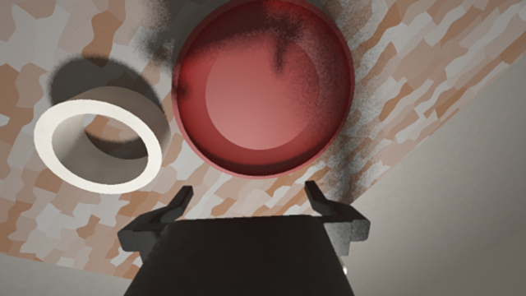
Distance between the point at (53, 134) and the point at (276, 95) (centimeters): 21
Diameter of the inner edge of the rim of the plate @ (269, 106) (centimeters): 19
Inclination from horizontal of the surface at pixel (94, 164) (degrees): 90
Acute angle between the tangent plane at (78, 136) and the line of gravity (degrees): 0
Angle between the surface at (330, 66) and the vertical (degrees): 58
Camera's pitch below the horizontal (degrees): 59
